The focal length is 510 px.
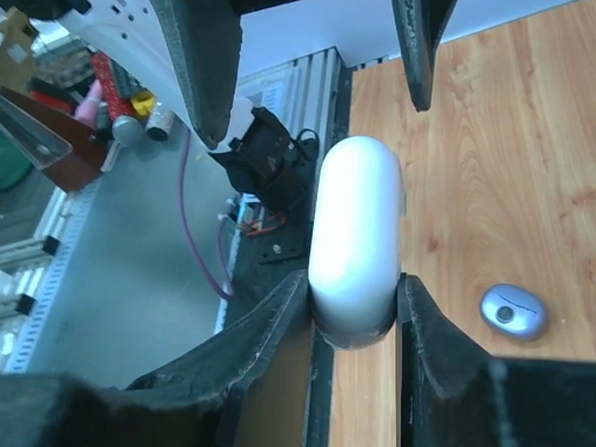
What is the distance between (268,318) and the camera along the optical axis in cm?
10.6

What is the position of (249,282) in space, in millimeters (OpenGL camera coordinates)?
(-59, -76, -659)

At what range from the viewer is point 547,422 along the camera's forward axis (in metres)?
0.029

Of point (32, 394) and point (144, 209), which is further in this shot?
point (144, 209)

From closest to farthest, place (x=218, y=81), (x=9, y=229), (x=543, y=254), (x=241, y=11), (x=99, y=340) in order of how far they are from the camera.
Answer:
(x=218, y=81) < (x=241, y=11) < (x=543, y=254) < (x=99, y=340) < (x=9, y=229)

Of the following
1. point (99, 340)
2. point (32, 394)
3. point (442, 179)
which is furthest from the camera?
point (99, 340)

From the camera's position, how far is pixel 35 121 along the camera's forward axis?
0.934 metres

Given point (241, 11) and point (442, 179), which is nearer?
point (241, 11)

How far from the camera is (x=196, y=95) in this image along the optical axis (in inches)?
6.62

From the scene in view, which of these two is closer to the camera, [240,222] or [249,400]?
[249,400]

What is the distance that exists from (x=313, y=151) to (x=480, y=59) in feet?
0.876

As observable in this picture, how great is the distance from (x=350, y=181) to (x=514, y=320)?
0.364 metres

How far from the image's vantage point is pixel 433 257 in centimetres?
54.7

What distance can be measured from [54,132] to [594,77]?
871 mm

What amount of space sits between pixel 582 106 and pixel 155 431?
0.630 meters

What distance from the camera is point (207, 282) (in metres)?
0.702

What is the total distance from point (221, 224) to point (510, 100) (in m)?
0.428

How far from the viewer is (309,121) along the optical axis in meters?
0.779

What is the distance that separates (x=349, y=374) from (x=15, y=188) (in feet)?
10.174

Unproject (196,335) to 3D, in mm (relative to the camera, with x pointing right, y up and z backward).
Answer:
(-124, -141, -658)

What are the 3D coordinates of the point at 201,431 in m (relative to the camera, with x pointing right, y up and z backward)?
(-0.010, -0.023, -0.057)

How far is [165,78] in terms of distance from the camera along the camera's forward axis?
516mm

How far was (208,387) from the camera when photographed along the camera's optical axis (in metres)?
0.073
